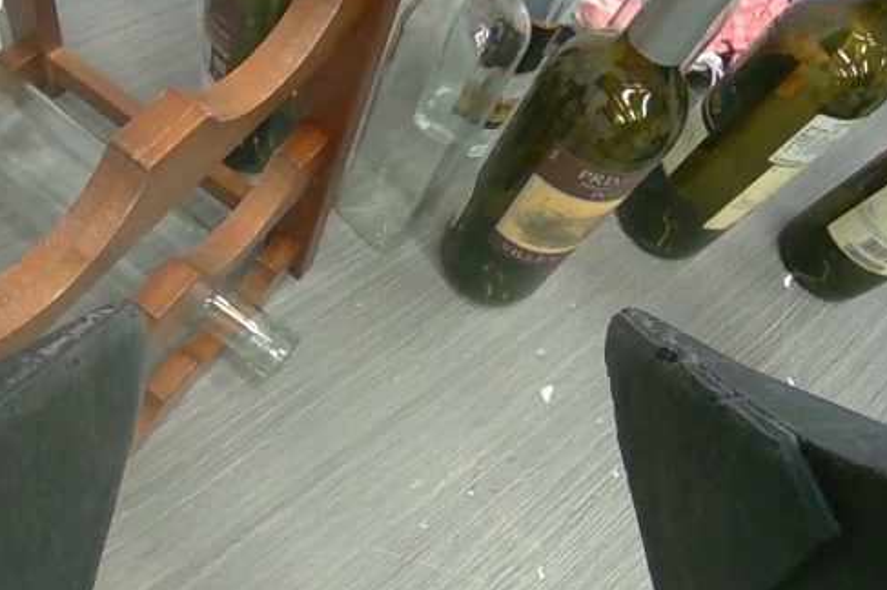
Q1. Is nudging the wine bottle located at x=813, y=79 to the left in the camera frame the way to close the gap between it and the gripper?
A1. Yes.

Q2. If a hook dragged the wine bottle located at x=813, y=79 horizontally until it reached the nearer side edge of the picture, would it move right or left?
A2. Right.

